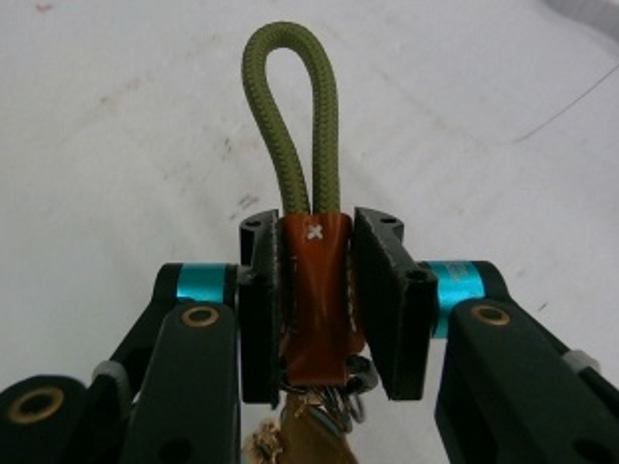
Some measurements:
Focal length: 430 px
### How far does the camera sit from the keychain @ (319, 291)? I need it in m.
0.094 m.

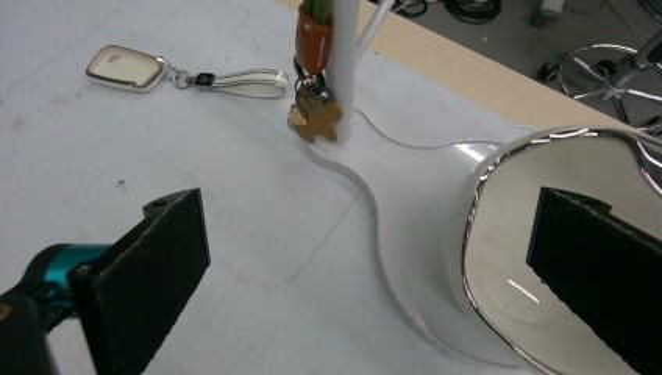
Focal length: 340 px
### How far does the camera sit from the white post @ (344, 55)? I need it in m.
0.202 m.

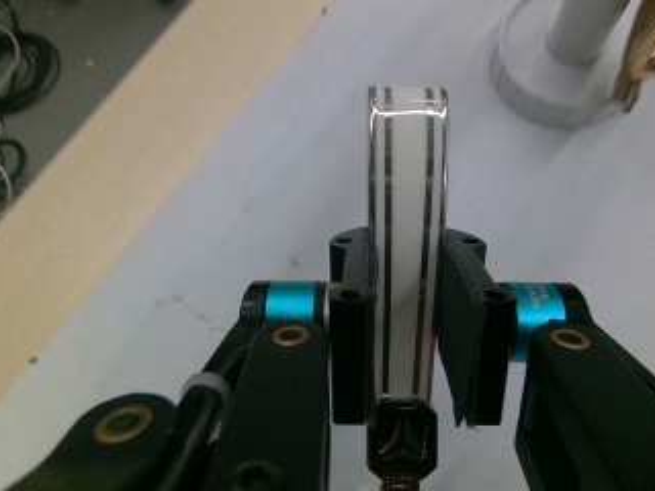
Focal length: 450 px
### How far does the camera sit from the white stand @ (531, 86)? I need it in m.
0.163 m.

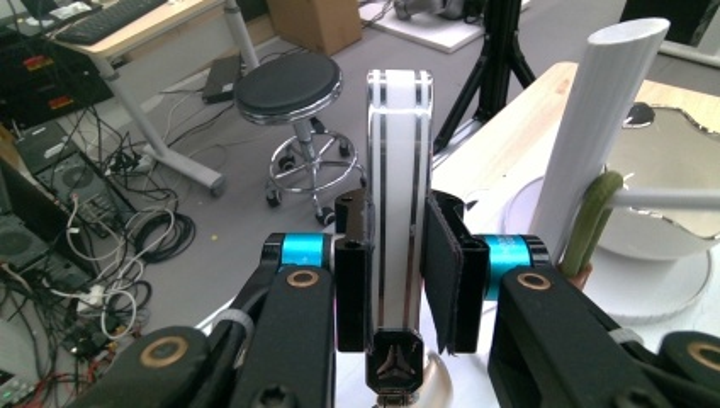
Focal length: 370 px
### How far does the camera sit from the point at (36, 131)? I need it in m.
1.417 m.

